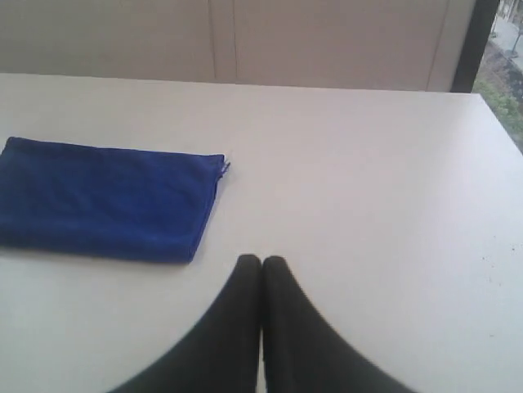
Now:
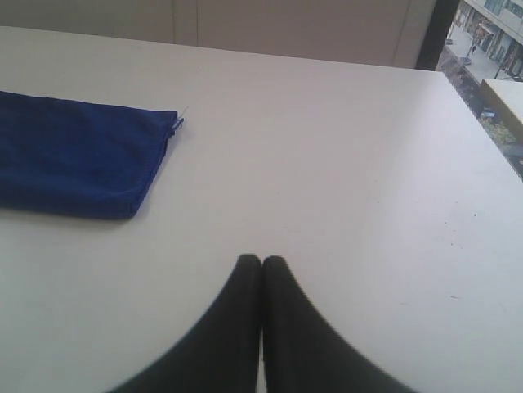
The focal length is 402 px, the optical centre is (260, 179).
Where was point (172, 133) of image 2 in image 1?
[221, 176]
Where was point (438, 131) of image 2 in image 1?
[476, 160]
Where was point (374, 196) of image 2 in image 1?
[413, 232]
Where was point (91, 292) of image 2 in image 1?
[160, 333]
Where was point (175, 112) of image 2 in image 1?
[222, 156]
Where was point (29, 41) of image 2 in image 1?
[90, 90]
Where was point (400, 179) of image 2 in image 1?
[438, 214]
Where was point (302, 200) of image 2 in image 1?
[343, 239]
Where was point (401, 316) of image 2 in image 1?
[441, 355]
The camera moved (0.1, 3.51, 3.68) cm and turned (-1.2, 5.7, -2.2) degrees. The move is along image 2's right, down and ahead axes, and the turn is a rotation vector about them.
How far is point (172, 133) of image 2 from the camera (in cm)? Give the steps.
Same point in image 1: (221, 176)
Lens distortion: small
Without the rotation = (221, 176) rotated by (1.2, -5.7, 2.2) degrees = (180, 165)
Shift in y = 165 - 133 = 32 px
Pixels from centre = 165 - 179 = -14 px
Depth = (focal length * move down - pixels from centre * move ahead) / shift = (402 * 3.51 - (-14) * 3.68) / 32 = (1411.02 - (-51.52)) / 32 = 1462.54 / 32 = 45.7 cm
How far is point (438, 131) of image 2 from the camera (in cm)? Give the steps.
Same point in image 1: (476, 160)
Lens distortion: small
Without the rotation = (476, 160) rotated by (1.2, -5.7, 2.2) degrees = (428, 160)
Shift in y = 160 - 131 = 29 px
Pixels from centre = 160 - 179 = -19 px
Depth = (focal length * move down - pixels from centre * move ahead) / shift = (402 * 3.51 - (-19) * 3.68) / 29 = (1411.02 - (-69.92)) / 29 = 1480.94 / 29 = 51.1 cm
